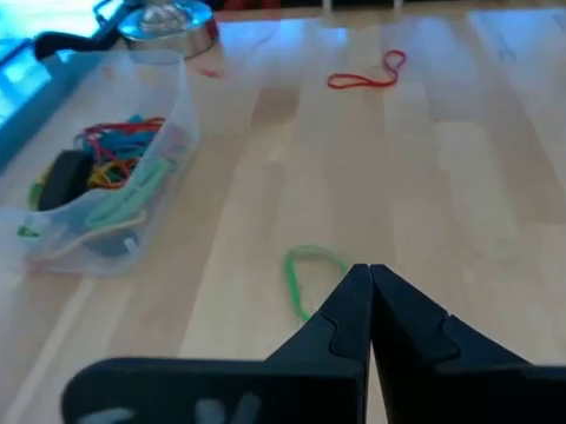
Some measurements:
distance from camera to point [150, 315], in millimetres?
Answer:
About 272 millimetres
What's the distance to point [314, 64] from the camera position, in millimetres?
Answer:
About 477 millimetres
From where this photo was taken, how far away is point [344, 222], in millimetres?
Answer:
About 302 millimetres
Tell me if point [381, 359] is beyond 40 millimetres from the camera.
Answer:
Yes
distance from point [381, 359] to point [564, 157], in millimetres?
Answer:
About 332 millimetres
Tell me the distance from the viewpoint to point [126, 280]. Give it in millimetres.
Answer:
About 295 millimetres
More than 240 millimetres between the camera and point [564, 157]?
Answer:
Yes
